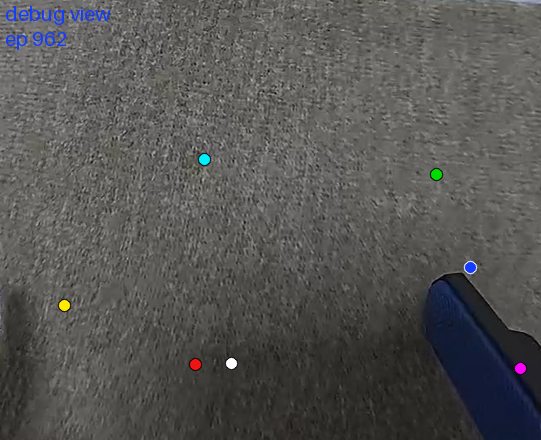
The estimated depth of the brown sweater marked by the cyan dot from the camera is 0.127 metres.
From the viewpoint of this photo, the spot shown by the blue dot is 0.126 metres away.
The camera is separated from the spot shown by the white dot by 0.120 metres.
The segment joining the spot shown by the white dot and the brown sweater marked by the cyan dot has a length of 0.051 metres.
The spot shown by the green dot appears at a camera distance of 0.130 metres.
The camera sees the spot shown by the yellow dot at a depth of 0.120 metres.
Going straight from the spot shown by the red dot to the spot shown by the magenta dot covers 0.073 metres.
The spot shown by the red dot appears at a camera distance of 0.120 metres.
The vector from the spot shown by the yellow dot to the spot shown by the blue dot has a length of 0.102 metres.
